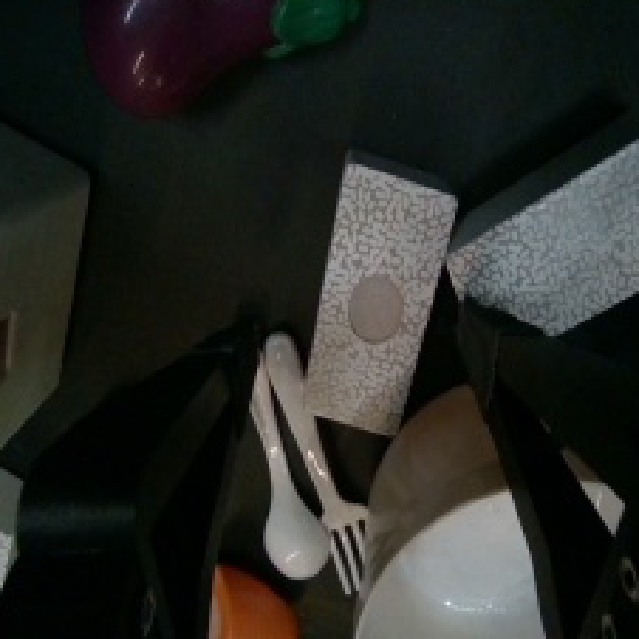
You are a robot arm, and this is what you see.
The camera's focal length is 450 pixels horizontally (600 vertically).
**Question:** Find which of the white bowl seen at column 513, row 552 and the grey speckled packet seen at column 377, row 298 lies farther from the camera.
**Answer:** white bowl

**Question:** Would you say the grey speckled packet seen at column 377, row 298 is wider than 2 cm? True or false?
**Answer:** true

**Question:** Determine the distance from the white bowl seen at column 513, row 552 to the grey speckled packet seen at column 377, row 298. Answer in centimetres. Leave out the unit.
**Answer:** 11.5

